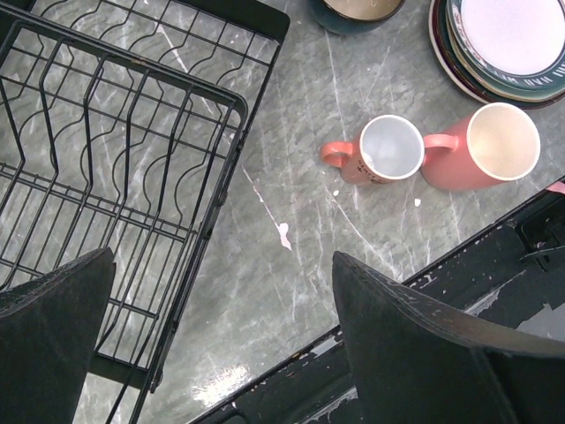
Operator: If the goal is to get the mug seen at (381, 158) farther from the photo's vertical midline, should I tap its left or right side?
Robot: Left
Operator: Would you be wrong to say the mug is in neither the centre nor the right of the picture?
Robot: Yes
